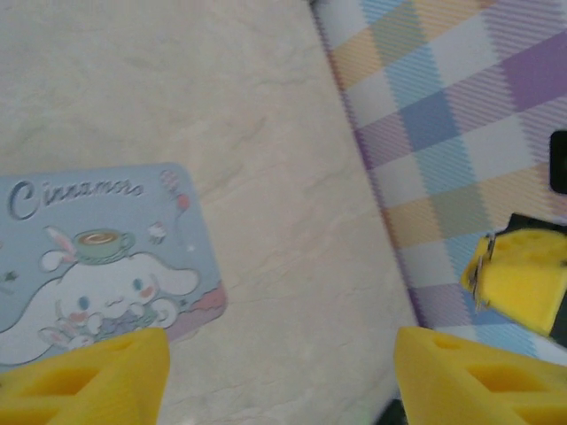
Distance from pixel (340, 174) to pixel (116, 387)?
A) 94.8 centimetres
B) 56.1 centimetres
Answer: B)
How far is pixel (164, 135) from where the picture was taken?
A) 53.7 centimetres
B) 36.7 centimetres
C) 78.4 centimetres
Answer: B)
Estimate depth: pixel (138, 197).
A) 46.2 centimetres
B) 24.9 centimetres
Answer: B)
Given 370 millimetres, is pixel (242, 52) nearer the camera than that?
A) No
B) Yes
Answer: A)
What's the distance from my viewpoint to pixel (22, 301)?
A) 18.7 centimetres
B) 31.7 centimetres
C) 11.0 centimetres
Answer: A)
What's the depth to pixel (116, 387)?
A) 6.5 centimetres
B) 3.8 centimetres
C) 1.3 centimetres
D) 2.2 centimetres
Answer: A)
